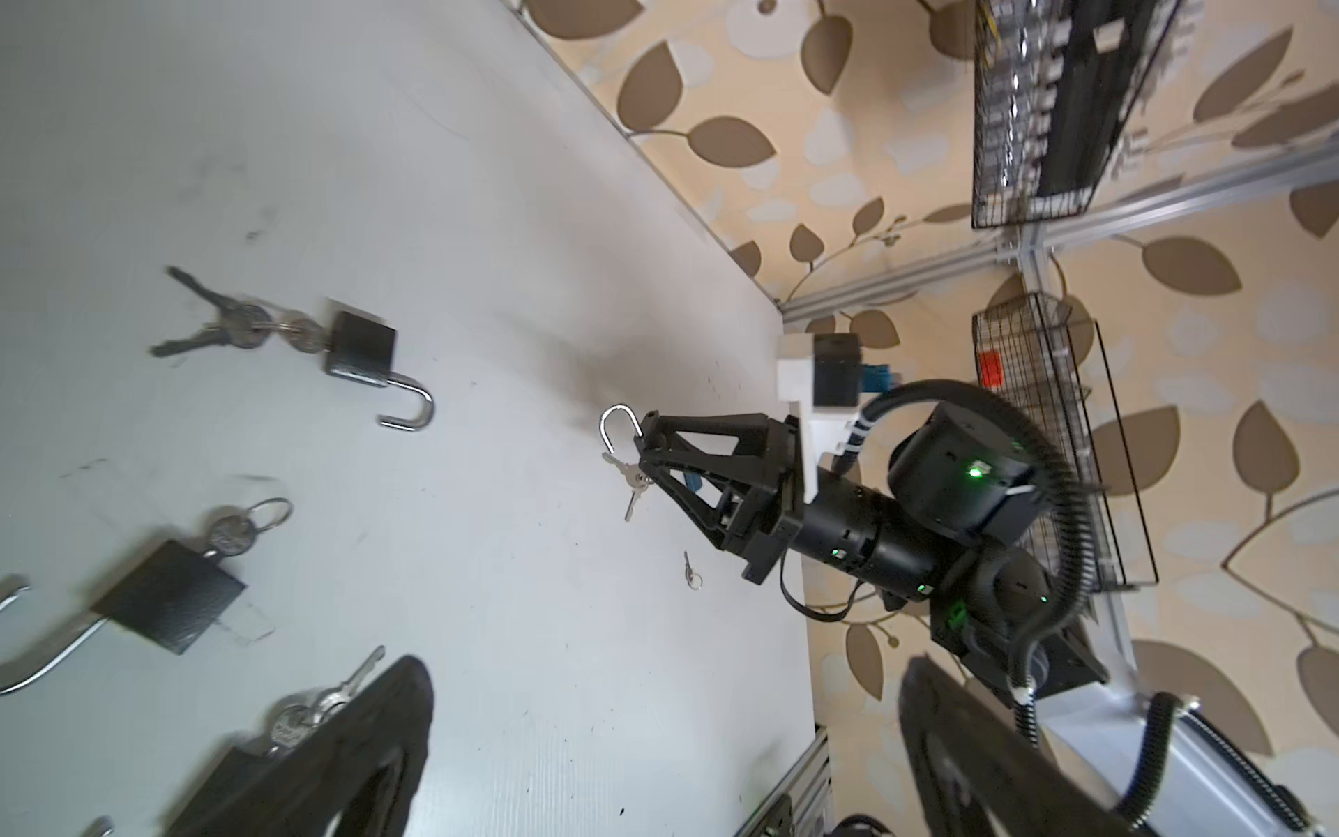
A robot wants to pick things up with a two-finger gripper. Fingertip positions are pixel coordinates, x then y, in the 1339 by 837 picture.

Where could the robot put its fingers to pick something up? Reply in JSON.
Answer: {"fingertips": [[374, 409], [388, 317]]}

